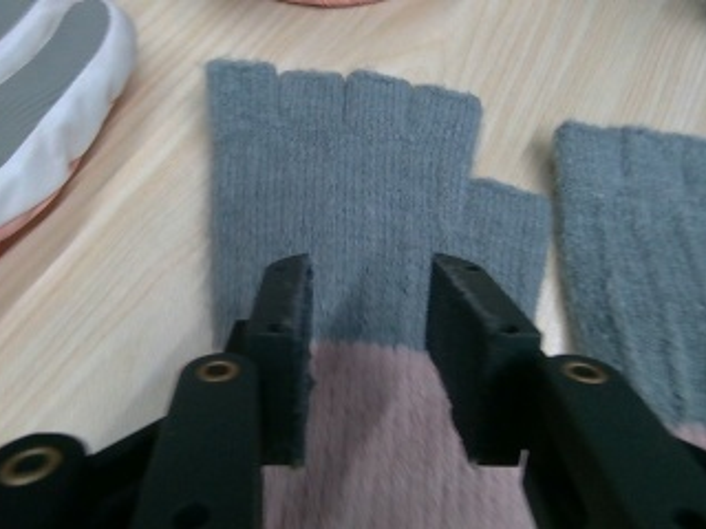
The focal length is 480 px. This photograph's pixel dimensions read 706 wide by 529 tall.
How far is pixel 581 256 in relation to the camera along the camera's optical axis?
158 millimetres

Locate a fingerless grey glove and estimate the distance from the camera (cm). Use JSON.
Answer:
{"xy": [347, 208], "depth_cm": 15.7}

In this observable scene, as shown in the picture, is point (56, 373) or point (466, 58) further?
point (466, 58)

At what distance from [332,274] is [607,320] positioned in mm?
86

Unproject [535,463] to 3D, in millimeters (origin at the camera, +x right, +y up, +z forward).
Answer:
(28, -30, 74)

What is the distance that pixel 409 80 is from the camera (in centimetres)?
18.3

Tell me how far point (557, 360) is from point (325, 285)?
0.273 feet

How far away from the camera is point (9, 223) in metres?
0.129

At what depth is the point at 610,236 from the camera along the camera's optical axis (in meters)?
0.159

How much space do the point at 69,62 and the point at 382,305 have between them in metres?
0.120

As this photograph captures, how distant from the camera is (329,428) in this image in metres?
0.135

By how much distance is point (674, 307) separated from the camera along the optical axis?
0.151 meters

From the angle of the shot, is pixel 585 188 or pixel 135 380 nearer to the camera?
pixel 135 380

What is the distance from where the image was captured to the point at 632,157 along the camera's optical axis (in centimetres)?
16.7

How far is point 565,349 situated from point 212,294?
11.0 centimetres

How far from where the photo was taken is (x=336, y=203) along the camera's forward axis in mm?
157

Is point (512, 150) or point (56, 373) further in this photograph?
point (512, 150)

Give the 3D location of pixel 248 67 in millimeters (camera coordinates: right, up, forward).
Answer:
(-38, 71, 170)
